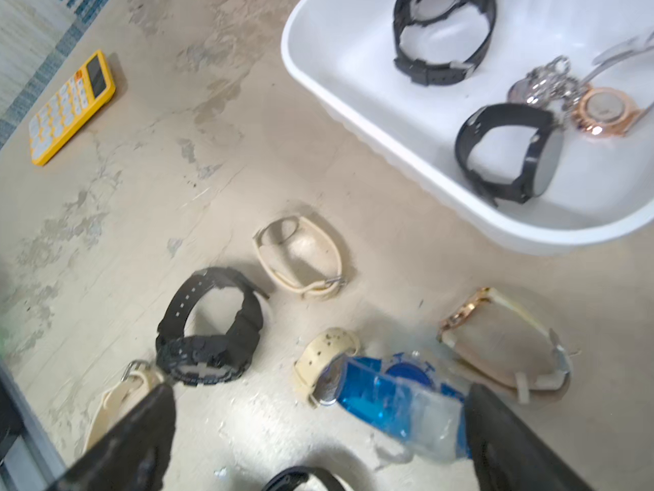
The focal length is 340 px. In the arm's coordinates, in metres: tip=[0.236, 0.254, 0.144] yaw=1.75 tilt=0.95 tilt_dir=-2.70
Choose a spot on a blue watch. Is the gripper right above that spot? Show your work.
Blue watch: at (399, 393)
Going straight down, the gripper lands at: (370, 402)
Error right in the picture ≈ 0.013 m
Error up in the picture ≈ 0.003 m
Picture right, in the arm's axes = (cos(yaw), sin(yaw)) = (cos(1.75), sin(1.75)) = (-0.178, 0.984)
Picture up, in the arm's axes = (-sin(yaw), cos(yaw)) = (-0.984, -0.178)
Move = error right × picture right + error up × picture up = 0.013 × (-0.178, 0.984) + 0.003 × (-0.984, -0.178) = (-0.005, 0.012) m
New position = tip + move = (0.236, 0.254) + (-0.005, 0.012) = (0.231, 0.266) m
Length of the move = √((-0.005)² + 0.012²) = 0.013 m
Lined up (within 0.02 m)? 0.013 < 0.02, so yes
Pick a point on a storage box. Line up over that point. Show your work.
Storage box: at (604, 228)
Going straight down, the gripper lands at: (370, 402)
Error right in the picture ≈ 0.101 m
Error up in the picture ≈ 0.061 m
Picture right, in the arm's axes = (cos(yaw), sin(yaw)) = (cos(1.75), sin(1.75)) = (-0.178, 0.984)
Picture up, in the arm's axes = (-sin(yaw), cos(yaw)) = (-0.984, -0.178)
Move = error right × picture right + error up × picture up = 0.101 × (-0.178, 0.984) + 0.061 × (-0.984, -0.178) = (-0.078, 0.089) m
New position = tip + move = (0.236, 0.254) + (-0.078, 0.089) = (0.158, 0.343) m
Length of the move = √((-0.078)² + 0.089²) = 0.118 m
Lined up to begin with (within 0.02 m)? 0.118 ≥ 0.02, so no
